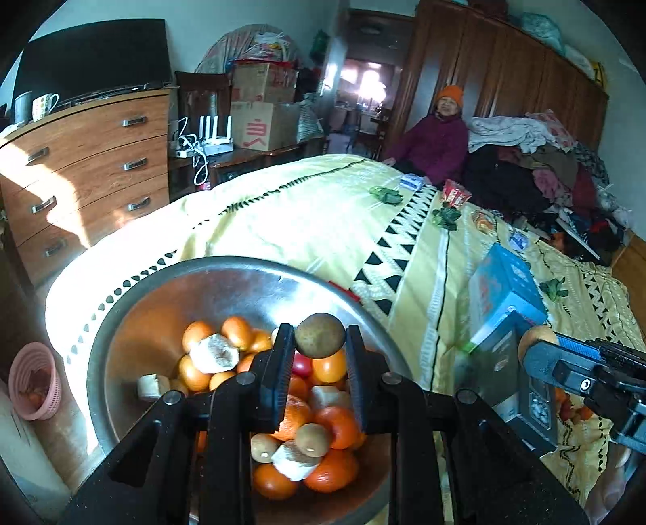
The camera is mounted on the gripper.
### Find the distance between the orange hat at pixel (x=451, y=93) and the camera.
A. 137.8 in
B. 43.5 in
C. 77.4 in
B.

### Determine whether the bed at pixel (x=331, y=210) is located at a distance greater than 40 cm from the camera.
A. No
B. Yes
B.

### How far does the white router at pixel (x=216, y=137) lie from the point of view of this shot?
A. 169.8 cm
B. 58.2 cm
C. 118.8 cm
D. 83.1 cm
C.

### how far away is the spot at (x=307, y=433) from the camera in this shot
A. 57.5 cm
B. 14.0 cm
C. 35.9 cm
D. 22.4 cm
B.

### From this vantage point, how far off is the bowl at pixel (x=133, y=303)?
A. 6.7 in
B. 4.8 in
A.

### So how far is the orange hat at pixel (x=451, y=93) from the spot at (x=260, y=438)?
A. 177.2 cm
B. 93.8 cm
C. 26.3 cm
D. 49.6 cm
A.

